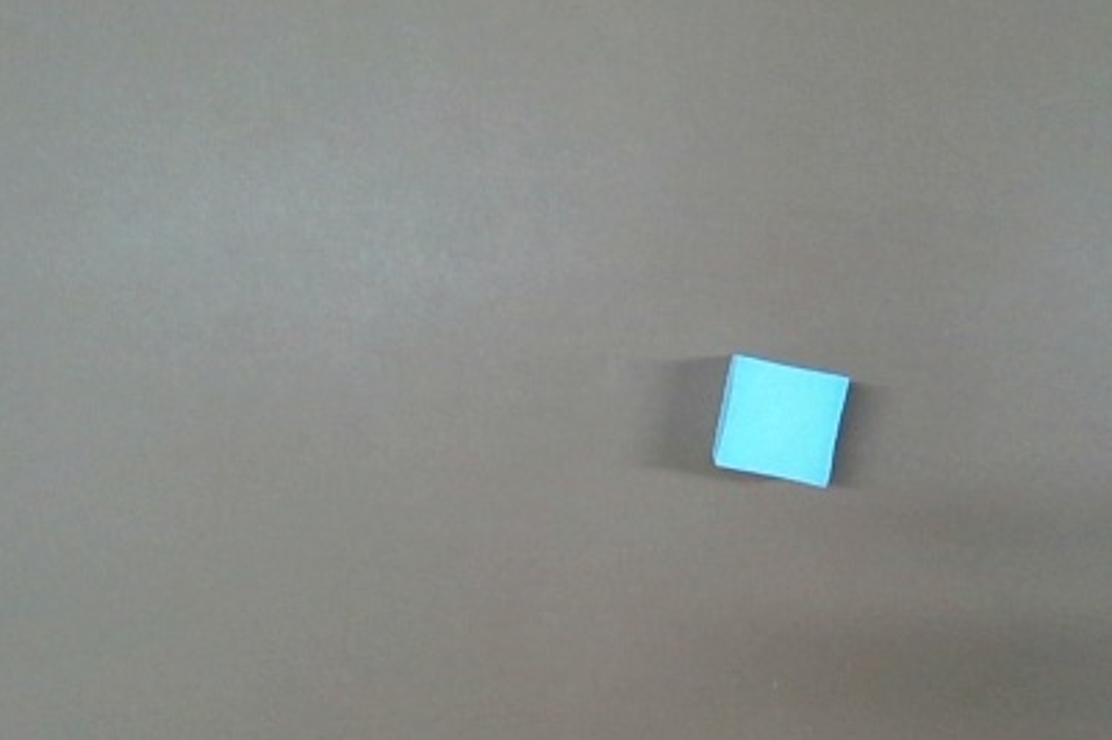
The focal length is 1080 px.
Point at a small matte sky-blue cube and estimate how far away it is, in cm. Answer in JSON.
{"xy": [783, 408], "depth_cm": 56.9}
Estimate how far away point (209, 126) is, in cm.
62.0
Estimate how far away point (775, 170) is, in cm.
61.9
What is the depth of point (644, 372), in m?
0.630
